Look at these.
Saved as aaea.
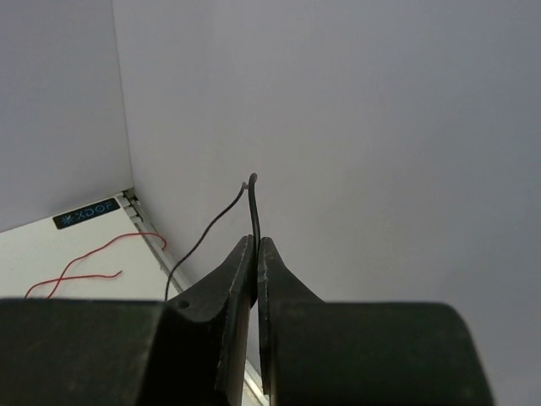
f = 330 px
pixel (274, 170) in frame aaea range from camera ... 0.31 metres
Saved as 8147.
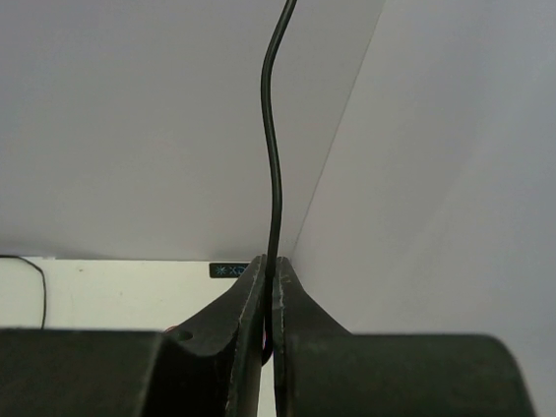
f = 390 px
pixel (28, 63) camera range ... 0.43 metres
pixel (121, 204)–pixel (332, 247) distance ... 0.32 metres
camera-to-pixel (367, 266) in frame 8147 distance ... 0.45 metres
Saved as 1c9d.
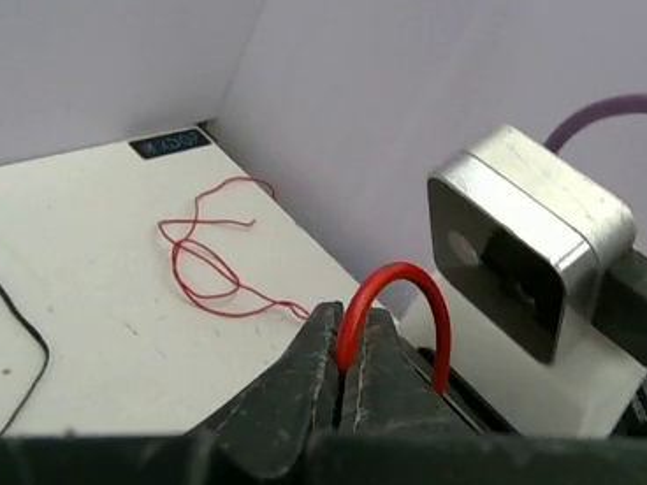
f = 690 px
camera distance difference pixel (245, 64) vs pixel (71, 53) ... 0.20 metres
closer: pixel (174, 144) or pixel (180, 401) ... pixel (180, 401)
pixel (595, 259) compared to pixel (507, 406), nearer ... pixel (595, 259)
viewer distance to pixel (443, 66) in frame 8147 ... 0.34 metres
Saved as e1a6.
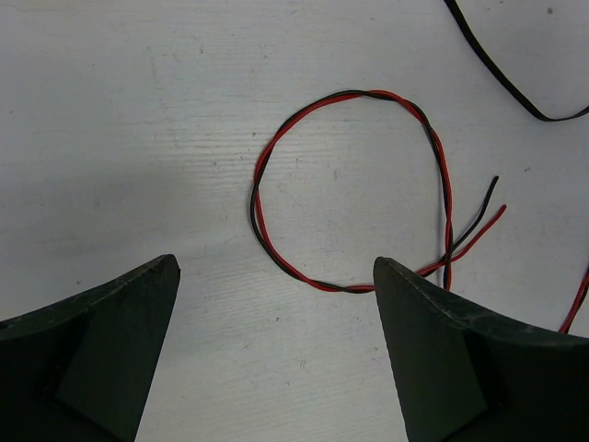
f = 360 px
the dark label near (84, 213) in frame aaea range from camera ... 0.61 metres
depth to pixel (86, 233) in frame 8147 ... 0.62 metres
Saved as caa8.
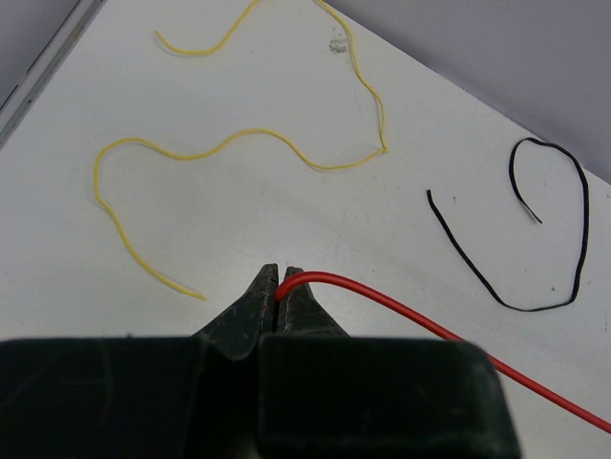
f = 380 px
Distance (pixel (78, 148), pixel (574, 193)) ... 0.71 metres
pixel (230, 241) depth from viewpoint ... 0.43 metres
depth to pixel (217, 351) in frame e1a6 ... 0.26 metres
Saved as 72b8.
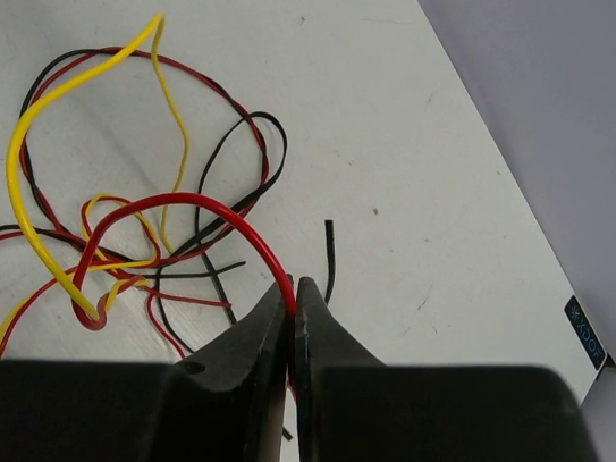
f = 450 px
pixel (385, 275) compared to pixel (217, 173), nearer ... pixel (217, 173)
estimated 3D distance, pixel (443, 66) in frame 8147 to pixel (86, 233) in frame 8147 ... 0.56 metres
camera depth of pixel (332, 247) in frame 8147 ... 0.55 metres
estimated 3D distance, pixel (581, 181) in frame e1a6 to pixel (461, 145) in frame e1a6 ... 0.15 metres
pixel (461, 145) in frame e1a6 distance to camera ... 0.31 metres
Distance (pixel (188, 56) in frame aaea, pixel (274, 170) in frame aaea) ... 0.16 metres
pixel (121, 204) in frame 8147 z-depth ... 0.59 metres
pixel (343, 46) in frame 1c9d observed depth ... 0.80 metres
